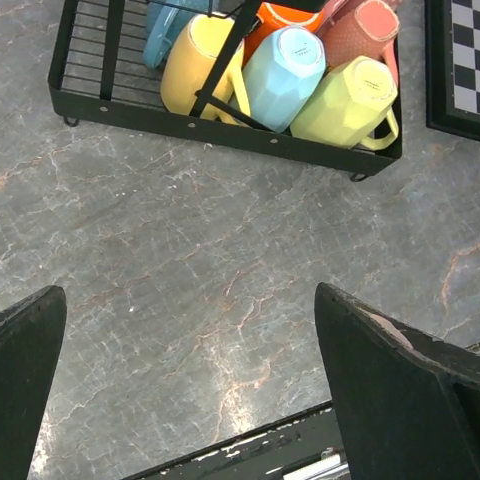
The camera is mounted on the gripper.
Suppose you trimmed away the left half of the picture. Would most of the mug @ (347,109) remain? -> Yes.
If the camera turned away from the mug by mistake, from which edge of the view would the mug leave, right or left? -> Right.
Would at least one of these be false in the camera view: 'the light blue cup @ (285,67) is left of the gripper', 'the gripper is right of the light blue cup'? -> Yes.
Scanning the gripper left-to-right across the camera view, does it line up with the light blue cup after or before crossing where it is now? -> After.
